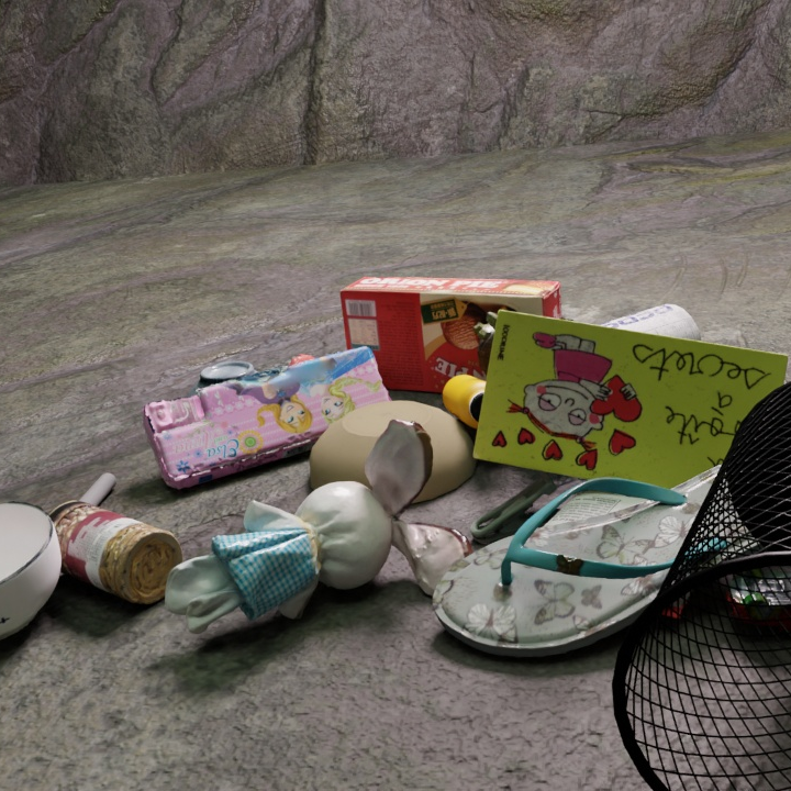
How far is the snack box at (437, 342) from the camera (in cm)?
107.8
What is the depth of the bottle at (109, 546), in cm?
75.5
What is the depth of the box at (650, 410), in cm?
78.1
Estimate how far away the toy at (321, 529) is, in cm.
71.4
